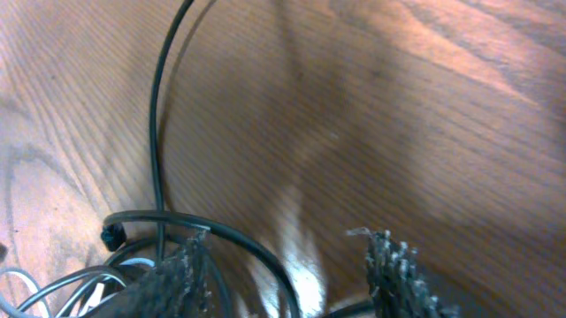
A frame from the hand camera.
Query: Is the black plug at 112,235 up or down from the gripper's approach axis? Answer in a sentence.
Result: For pointing at the black plug at 112,235, the required vertical shift in the gripper's frame is down.
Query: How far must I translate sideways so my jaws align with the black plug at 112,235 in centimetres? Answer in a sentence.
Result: Measured sideways from the fingers, the position of the black plug at 112,235 is 10 centimeters left.
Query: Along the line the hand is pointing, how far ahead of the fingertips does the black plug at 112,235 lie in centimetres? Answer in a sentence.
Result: In the gripper's forward direction, the gap from the tips to the black plug at 112,235 measures 6 centimeters.
